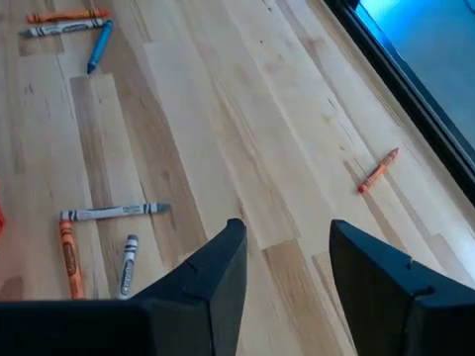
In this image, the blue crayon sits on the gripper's left.
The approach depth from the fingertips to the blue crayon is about 316 millimetres.
